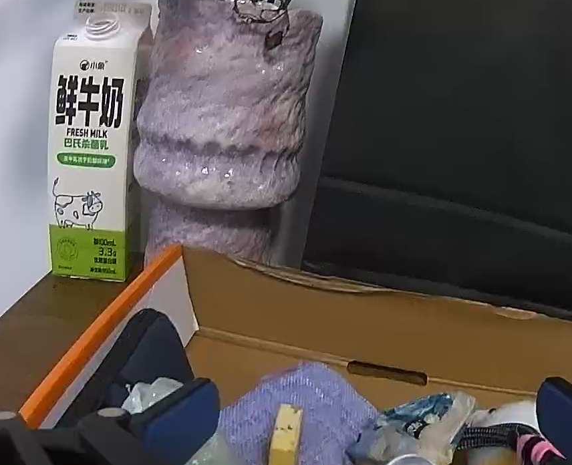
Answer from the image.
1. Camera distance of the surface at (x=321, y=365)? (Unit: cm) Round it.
30cm
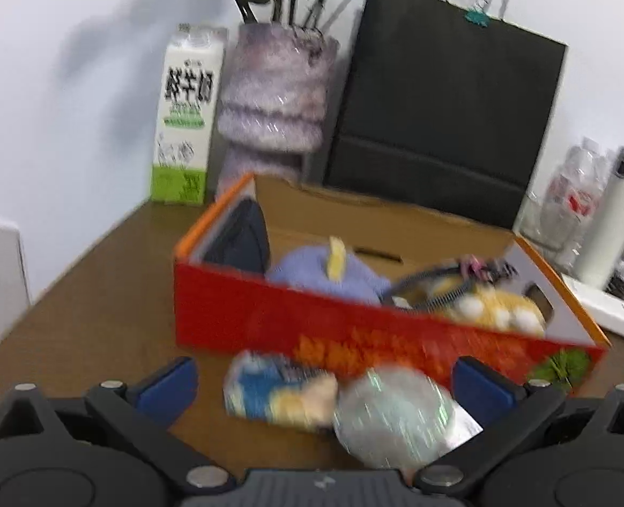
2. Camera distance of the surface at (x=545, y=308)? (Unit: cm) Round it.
35cm
